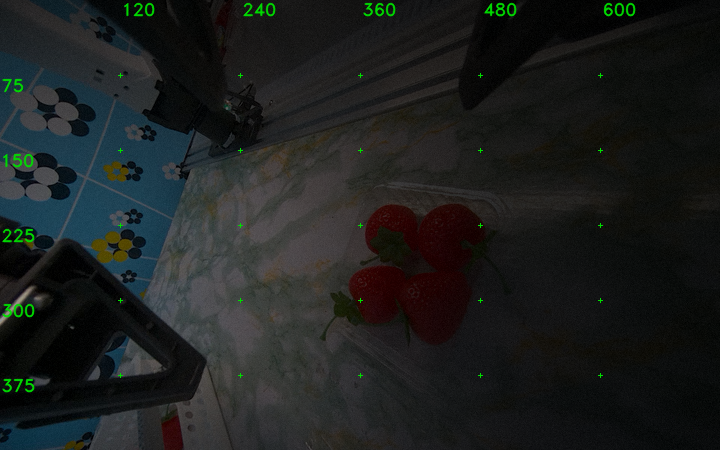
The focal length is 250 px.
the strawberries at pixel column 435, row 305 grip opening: 4.2 centimeters
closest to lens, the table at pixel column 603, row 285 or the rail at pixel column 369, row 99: the table
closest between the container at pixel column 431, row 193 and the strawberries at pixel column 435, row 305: the strawberries
